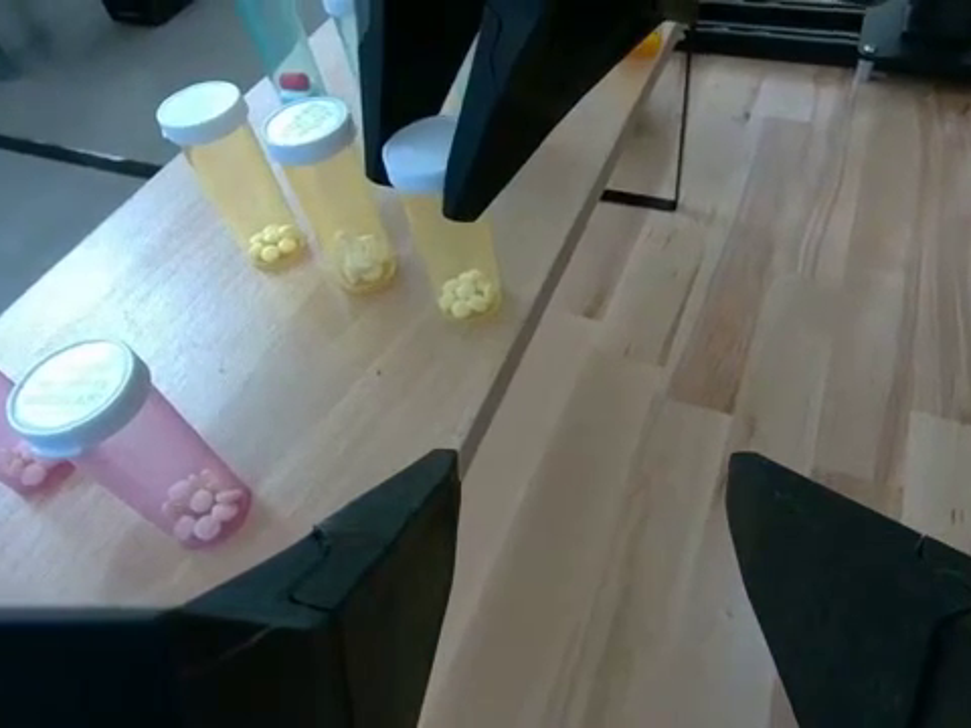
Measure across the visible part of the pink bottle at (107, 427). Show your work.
Real size ≈ 6.4 cm
Endpoints: (44, 359), (213, 542)
Size in pixels = √((213 - 44)² + (542 - 359)²) = 249 px
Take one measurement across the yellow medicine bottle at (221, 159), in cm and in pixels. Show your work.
Real size ≈ 6.5 cm
Endpoints: (190, 88), (270, 269)
Size in pixels = √((270 - 190)² + (269 - 88)²) = 198 px
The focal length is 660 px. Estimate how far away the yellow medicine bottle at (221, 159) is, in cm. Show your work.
Depth = focal length · real size / size in pixels = 660 · 6.5 / 198 = 21.7 cm
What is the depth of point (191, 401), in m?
0.211
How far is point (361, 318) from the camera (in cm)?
22.6
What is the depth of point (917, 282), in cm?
40.3
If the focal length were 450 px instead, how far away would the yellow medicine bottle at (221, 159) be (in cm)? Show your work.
Depth = focal length · real size / size in pixels = 450 · 6.5 / 198 = 14.8 cm
